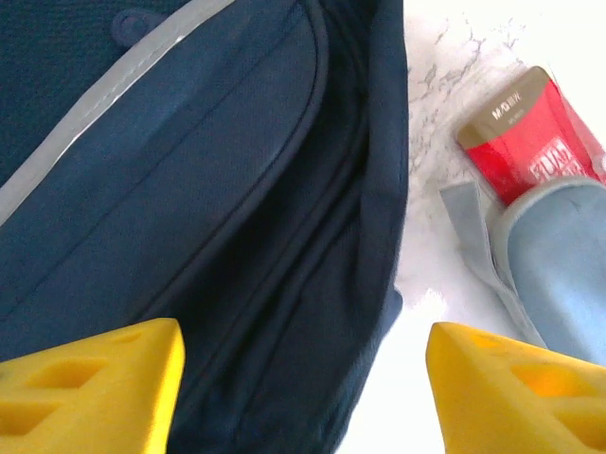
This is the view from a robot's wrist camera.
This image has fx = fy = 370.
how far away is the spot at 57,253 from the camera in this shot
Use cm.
10.7

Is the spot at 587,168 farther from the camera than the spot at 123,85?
yep

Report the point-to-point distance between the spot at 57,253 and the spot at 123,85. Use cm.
5.4

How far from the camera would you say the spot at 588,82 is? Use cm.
24.6

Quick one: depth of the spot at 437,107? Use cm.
22.2

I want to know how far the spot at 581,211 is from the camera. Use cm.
19.0

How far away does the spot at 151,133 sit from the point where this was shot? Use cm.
11.3

